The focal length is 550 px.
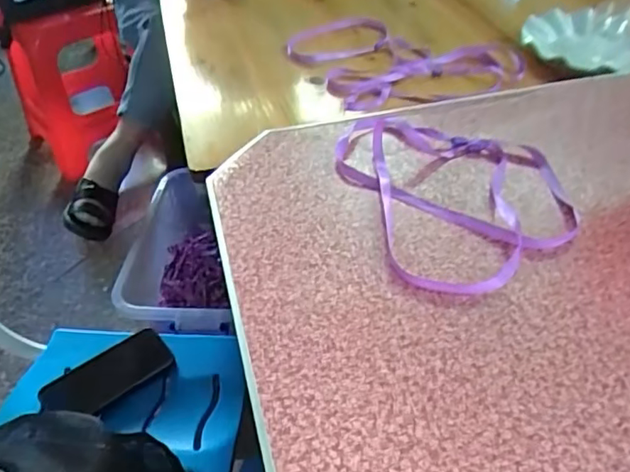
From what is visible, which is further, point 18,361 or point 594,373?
point 18,361

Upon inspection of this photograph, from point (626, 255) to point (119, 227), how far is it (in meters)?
1.424

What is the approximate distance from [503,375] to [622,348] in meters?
0.081

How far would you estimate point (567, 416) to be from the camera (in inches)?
12.29

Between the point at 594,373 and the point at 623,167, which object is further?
the point at 623,167

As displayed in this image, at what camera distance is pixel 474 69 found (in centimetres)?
64.4

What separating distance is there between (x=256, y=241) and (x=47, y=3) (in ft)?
5.447

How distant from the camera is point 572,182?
467mm

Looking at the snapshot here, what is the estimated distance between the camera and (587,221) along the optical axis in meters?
0.432

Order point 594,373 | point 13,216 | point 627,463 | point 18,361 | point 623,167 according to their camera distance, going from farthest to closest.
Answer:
point 13,216 → point 18,361 → point 623,167 → point 594,373 → point 627,463

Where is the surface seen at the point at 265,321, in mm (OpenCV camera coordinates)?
(-33, 58, 372)

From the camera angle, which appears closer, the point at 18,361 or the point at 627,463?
the point at 627,463

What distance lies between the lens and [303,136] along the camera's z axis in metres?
0.534

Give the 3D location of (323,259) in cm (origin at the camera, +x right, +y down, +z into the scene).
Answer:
(0.6, 1.8, 41.2)

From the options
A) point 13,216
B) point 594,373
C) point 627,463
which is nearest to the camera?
point 627,463

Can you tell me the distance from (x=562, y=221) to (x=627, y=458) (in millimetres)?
193

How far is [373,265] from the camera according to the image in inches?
16.00

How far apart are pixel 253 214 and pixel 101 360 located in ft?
1.381

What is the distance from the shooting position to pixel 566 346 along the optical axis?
34.7 cm

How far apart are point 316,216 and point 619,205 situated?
249 millimetres

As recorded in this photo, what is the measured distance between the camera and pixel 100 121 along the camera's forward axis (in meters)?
1.602

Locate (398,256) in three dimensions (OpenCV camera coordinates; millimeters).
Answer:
(63, 16, 413)

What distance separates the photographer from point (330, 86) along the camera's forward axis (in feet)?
2.130
